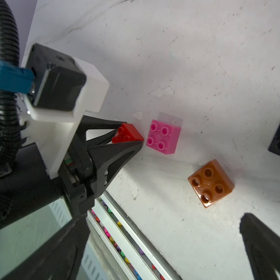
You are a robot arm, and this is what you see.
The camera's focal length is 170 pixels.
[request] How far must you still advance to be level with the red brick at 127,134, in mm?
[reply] ~129 mm
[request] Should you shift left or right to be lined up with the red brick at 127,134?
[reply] left
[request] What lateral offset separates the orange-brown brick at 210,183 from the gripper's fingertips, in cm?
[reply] 4.7 cm right
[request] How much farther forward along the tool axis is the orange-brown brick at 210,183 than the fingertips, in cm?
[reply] ~5.9 cm
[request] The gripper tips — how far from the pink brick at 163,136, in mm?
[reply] ~105 mm
